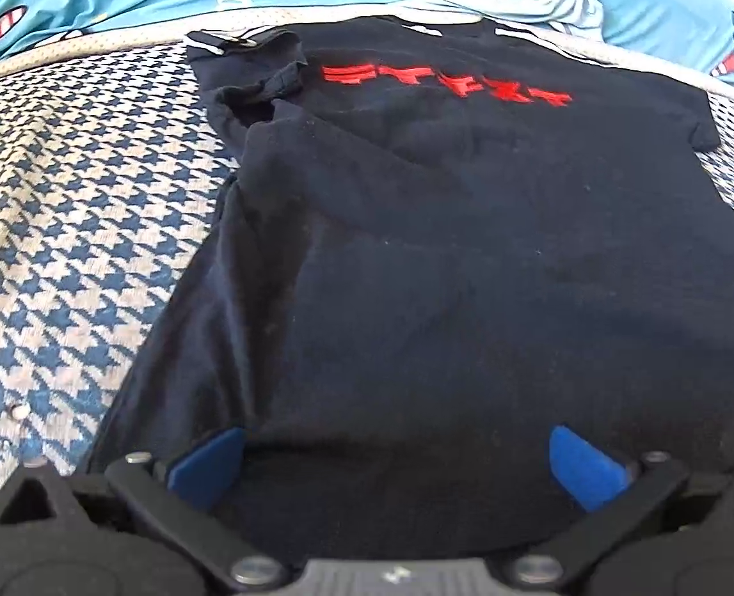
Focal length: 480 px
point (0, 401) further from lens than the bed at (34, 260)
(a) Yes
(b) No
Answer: b
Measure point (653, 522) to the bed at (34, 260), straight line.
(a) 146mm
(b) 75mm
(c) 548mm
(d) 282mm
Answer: d
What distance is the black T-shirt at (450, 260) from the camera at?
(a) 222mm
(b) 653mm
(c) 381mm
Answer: a
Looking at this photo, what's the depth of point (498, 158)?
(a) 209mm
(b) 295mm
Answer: b
